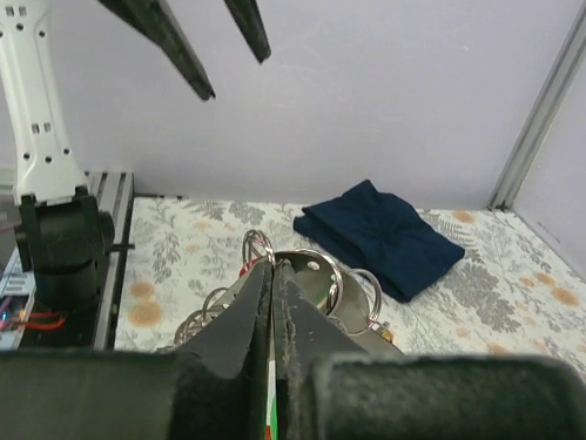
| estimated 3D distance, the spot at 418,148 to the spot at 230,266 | 44.0 centimetres |
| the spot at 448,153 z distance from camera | 87.5 centimetres |
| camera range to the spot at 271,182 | 83.7 centimetres |
